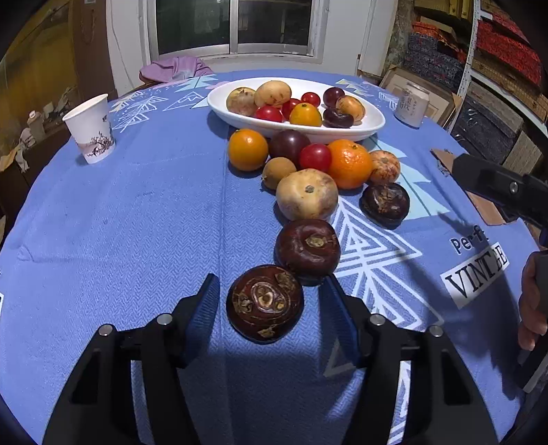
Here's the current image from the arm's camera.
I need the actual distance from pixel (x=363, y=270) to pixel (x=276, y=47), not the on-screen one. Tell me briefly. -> Close to 156.9 centimetres.
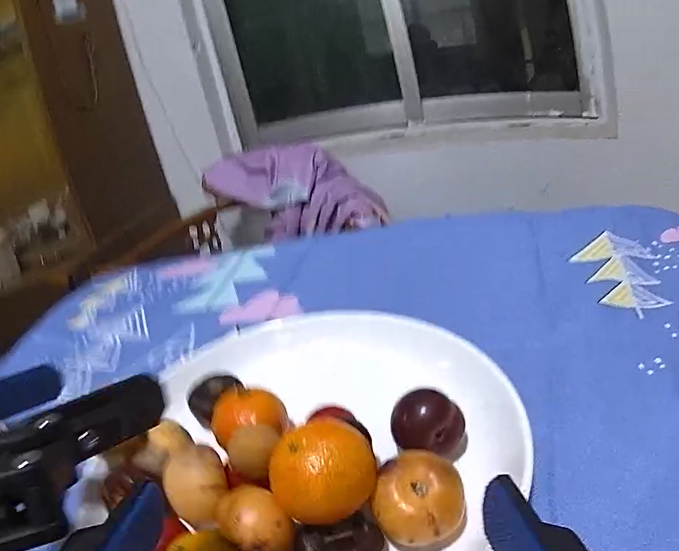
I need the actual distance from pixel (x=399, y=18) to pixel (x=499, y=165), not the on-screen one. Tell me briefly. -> Close to 52.4 centimetres.
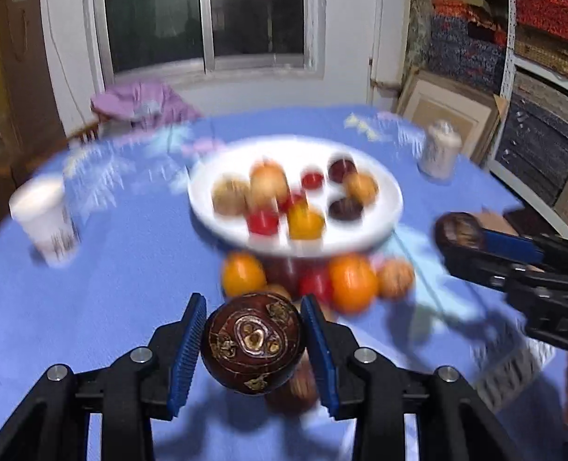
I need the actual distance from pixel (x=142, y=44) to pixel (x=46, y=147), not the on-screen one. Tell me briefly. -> Close to 71.1 centimetres.
